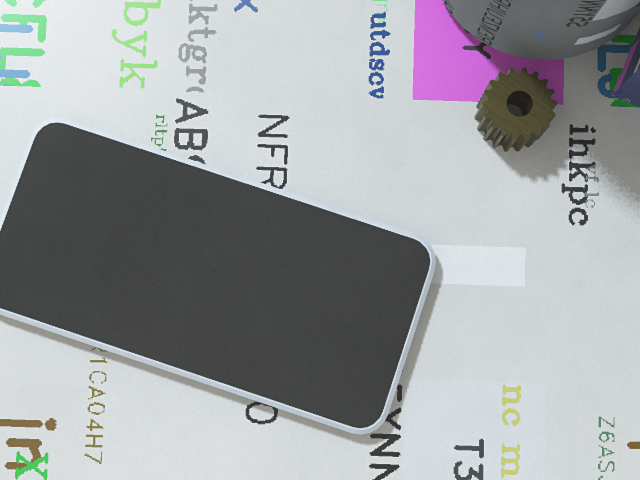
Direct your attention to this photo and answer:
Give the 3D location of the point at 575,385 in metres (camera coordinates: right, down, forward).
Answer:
(0.085, 0.049, 0.403)

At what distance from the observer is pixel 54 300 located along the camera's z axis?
399mm

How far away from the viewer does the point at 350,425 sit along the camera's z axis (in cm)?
39.3

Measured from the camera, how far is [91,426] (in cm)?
40.2

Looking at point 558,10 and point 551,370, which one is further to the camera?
point 551,370

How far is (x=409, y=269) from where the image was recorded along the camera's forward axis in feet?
1.311

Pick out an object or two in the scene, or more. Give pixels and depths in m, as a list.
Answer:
- gear (525, 100): 0.402 m

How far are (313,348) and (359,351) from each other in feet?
0.050

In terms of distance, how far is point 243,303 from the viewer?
398 millimetres

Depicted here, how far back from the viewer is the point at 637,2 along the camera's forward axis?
36.6cm

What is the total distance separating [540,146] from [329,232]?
79mm

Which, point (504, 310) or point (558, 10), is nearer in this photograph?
point (558, 10)

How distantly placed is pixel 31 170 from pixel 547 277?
177 mm

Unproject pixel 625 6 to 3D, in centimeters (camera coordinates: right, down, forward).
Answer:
(9.2, -7.0, 36.3)

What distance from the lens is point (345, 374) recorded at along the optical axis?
0.395 m

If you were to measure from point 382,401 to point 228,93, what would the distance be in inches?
4.62

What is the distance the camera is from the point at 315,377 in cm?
39.5
